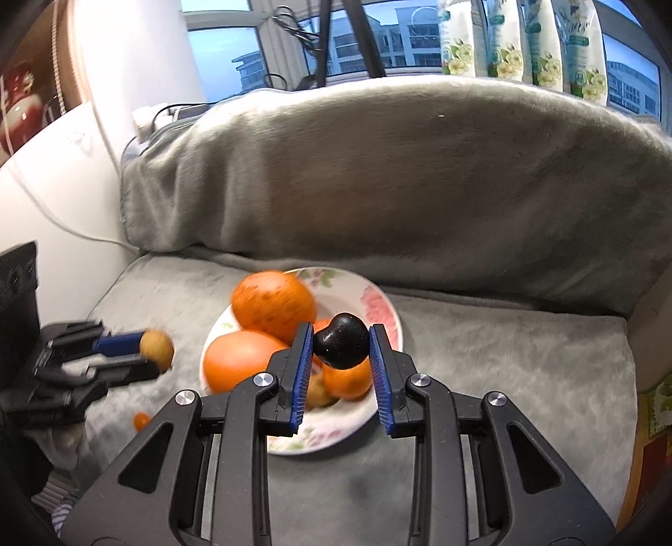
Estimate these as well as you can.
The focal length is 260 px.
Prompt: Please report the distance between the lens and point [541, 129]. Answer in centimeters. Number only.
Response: 11.3

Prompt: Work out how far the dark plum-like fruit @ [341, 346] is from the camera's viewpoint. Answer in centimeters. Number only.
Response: 11.3

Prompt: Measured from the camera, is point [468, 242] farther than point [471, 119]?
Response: Yep.

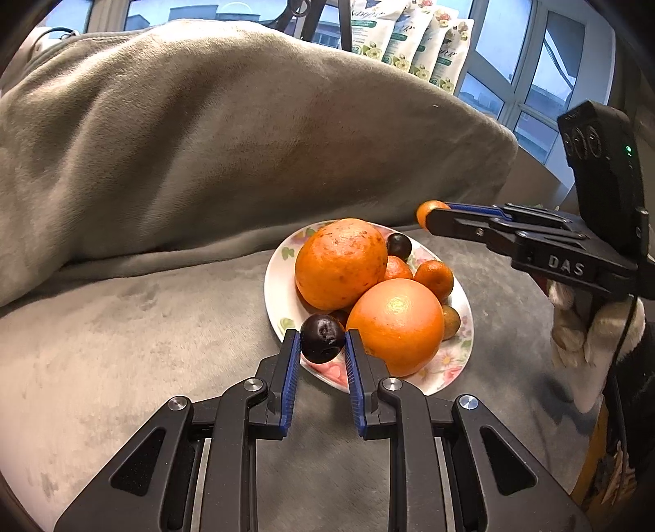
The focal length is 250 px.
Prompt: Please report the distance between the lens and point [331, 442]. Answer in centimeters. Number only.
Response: 13.4

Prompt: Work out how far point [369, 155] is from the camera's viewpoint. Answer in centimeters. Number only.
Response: 22.6

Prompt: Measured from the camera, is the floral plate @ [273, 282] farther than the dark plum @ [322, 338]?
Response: Yep.

